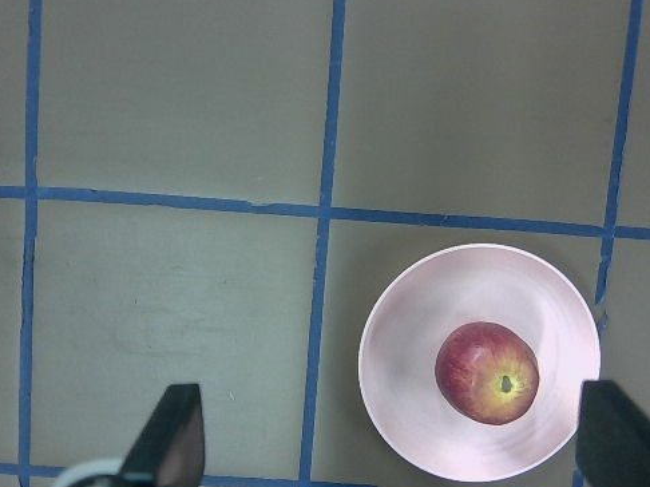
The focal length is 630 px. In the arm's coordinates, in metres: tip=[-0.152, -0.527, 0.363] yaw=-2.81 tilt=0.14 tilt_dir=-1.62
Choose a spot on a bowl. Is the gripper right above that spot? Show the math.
Bowl: pixel (474, 282)
Going straight down, the gripper lands at: (345, 261)
Gap right in the image ≈ 0.107 m
Gap up in the image ≈ -0.019 m
Image right, in the arm's axes = (cos(yaw), sin(yaw)) = (cos(-2.81), sin(-2.81)) = (-0.946, -0.326)
Image up, in the arm's axes = (-sin(yaw), cos(yaw)) = (0.326, -0.946)
Move = gap right × image right + gap up × image up = 0.107 × (-0.946, -0.326) + (-0.019) × (0.326, -0.946) = (-0.107, -0.017) m
Target = tip + move = (-0.152, -0.527) + (-0.107, -0.017) = (-0.259, -0.544) m
Length of the move = √((-0.107)² + (-0.017)²) = 0.108 m
Lined up (within 0.02 m)? 0.108 ≥ 0.02, so no
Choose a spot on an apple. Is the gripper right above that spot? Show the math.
Apple: pixel (486, 367)
Going straight down, the gripper lands at: (345, 261)
Gap right in the image ≈ 0.100 m
Gap up in the image ≈ -0.072 m
Image right, in the arm's axes = (cos(yaw), sin(yaw)) = (cos(-2.81), sin(-2.81)) = (-0.946, -0.326)
Image up, in the arm's axes = (-sin(yaw), cos(yaw)) = (0.326, -0.946)
Move = gap right × image right + gap up × image up = 0.100 × (-0.946, -0.326) + (-0.072) × (0.326, -0.946) = (-0.118, 0.036) m
Target = tip + move = (-0.152, -0.527) + (-0.118, 0.036) = (-0.270, -0.491) m
Length of the move = √((-0.118)² + 0.036²) = 0.123 m
Lined up (within 0.02 m)? 0.123 ≥ 0.02, so no
